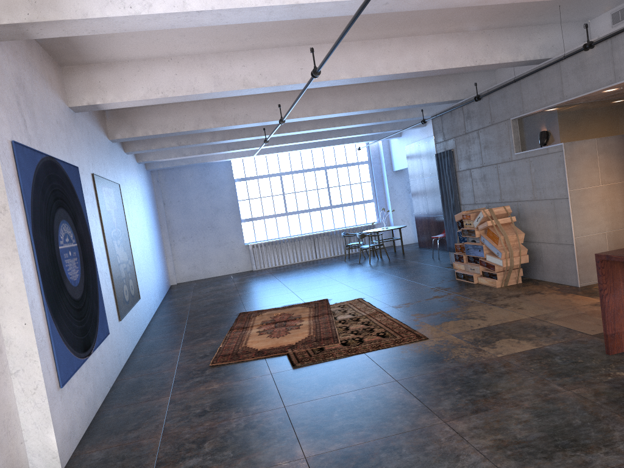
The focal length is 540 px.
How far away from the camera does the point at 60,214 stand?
549 centimetres

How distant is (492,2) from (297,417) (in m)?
4.29

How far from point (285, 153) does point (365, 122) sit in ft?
19.0

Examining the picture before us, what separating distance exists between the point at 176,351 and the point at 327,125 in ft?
21.4

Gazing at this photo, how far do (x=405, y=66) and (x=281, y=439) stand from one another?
5.55m

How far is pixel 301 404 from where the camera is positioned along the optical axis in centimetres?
497

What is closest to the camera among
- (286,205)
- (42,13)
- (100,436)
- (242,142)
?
(42,13)

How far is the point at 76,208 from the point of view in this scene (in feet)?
20.5

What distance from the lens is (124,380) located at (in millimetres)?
6715

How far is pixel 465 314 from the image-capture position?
24.4ft

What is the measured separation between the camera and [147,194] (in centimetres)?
1426

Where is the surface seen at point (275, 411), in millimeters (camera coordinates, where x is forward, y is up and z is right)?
(4909, -1509, -543)

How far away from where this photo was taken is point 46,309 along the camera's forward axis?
14.9ft

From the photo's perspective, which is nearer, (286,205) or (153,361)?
(153,361)

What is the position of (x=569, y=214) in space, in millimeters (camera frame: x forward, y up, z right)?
(7971, 467, 3463)

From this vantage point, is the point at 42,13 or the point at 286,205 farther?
the point at 286,205

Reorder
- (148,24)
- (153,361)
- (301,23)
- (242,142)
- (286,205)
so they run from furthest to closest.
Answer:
(286,205) → (242,142) → (153,361) → (301,23) → (148,24)

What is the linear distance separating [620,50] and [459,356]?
13.8 feet

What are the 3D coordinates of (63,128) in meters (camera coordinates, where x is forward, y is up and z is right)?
(6.31, 1.37, -3.18)

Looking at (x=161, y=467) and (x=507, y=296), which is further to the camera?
(x=507, y=296)

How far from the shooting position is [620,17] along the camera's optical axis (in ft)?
25.5

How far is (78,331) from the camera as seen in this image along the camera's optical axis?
546cm

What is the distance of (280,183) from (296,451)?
46.6 feet
